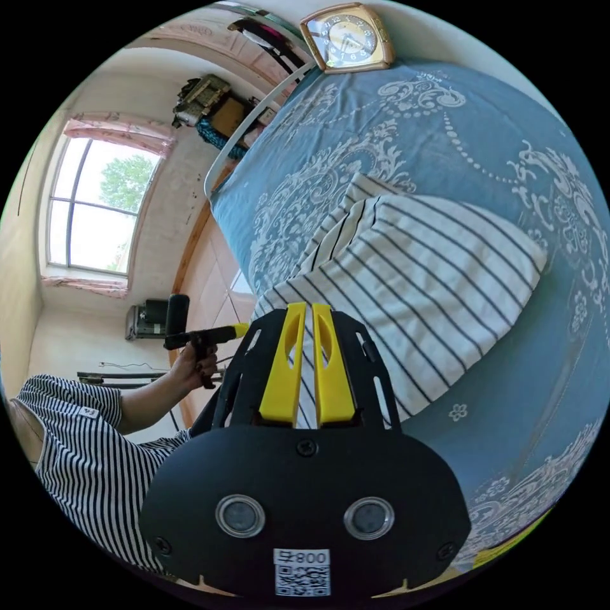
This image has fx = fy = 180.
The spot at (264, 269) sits 22.8 inches from the camera.
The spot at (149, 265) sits 127.6 inches from the camera.
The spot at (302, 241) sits 19.2 inches from the camera.
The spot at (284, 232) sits 21.5 inches from the camera.
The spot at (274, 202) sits 24.1 inches from the camera.
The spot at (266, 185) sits 26.4 inches from the camera.
